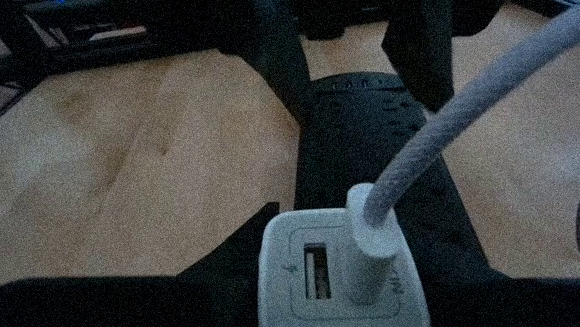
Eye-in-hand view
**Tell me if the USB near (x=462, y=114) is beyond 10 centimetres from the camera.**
No

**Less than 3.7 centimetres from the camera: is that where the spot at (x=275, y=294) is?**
No

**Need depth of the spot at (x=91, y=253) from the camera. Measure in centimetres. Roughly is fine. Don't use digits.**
Twenty centimetres

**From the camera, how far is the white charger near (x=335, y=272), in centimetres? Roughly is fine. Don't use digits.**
Seven centimetres

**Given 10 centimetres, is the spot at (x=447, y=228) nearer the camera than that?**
No

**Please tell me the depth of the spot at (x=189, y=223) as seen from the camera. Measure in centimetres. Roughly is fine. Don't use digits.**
Twenty-one centimetres

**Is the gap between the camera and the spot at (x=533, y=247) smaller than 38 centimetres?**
Yes

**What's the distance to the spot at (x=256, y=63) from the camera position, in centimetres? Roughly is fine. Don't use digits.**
Thirteen centimetres

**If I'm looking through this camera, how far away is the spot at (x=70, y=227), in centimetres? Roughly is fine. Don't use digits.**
Twenty-two centimetres

